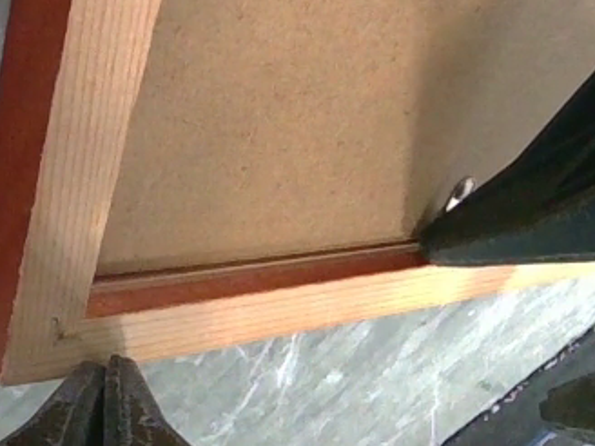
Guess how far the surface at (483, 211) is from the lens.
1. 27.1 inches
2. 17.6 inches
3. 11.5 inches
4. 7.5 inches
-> 4. 7.5 inches
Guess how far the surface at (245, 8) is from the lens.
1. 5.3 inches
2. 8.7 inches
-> 1. 5.3 inches
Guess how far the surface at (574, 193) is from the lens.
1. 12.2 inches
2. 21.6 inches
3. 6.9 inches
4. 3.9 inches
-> 3. 6.9 inches
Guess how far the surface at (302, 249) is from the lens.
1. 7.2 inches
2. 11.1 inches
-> 1. 7.2 inches
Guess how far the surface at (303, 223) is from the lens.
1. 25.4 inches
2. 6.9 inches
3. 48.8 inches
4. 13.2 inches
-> 2. 6.9 inches
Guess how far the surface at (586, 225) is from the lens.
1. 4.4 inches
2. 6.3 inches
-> 2. 6.3 inches
